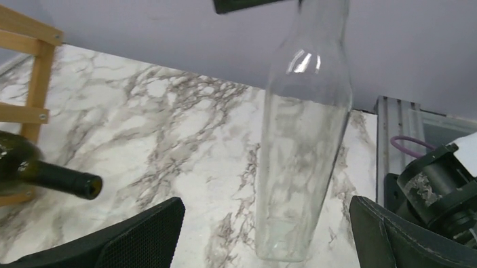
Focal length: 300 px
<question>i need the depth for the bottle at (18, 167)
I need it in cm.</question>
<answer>32.1</answer>
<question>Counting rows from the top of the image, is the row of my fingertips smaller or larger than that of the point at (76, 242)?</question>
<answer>smaller</answer>
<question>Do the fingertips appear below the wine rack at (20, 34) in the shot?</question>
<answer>yes</answer>
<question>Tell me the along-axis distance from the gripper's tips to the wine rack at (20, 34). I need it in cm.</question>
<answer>26.5</answer>
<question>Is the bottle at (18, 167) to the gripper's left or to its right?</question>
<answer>left</answer>
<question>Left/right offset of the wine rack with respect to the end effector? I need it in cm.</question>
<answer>left by 30.0</answer>
